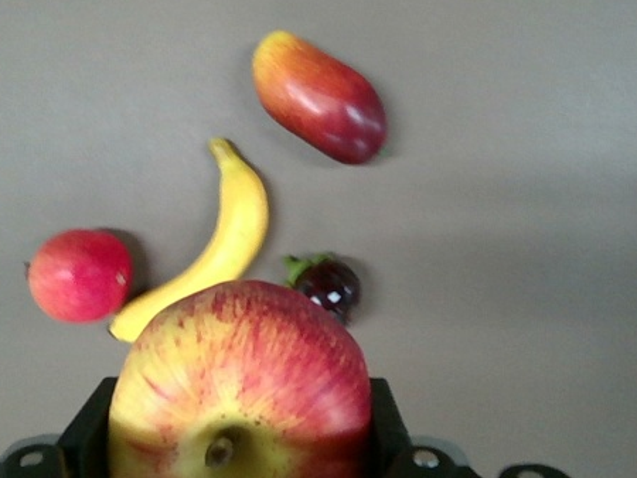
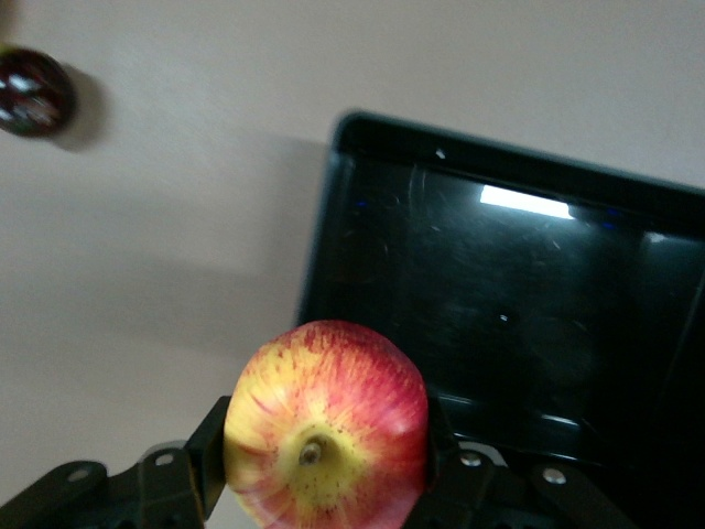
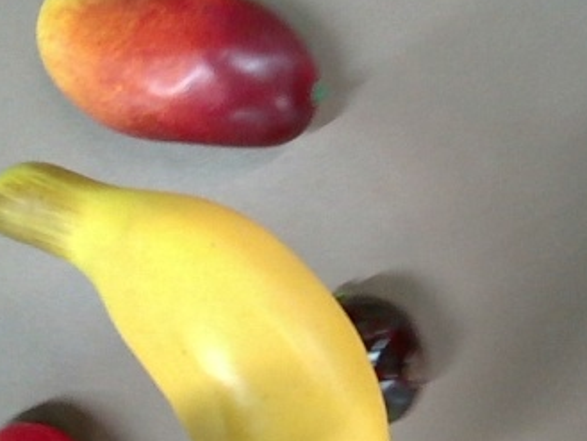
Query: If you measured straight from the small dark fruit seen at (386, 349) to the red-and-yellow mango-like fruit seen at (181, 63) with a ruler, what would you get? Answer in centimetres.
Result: 14.5
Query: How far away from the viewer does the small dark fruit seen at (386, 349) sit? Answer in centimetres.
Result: 29.9
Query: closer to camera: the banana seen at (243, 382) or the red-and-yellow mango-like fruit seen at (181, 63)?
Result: banana
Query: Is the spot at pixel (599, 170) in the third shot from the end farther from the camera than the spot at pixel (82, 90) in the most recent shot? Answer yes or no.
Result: Yes
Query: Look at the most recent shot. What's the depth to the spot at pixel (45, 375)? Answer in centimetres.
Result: 38.3
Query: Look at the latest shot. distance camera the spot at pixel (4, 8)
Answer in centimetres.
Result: 34.8
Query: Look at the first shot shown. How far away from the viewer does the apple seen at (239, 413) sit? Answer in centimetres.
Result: 12.4
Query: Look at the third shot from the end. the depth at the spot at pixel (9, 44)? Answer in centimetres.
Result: 44.8
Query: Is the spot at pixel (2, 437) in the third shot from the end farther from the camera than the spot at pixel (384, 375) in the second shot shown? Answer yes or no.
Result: Yes
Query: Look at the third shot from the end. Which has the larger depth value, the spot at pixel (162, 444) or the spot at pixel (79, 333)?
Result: spot at pixel (79, 333)
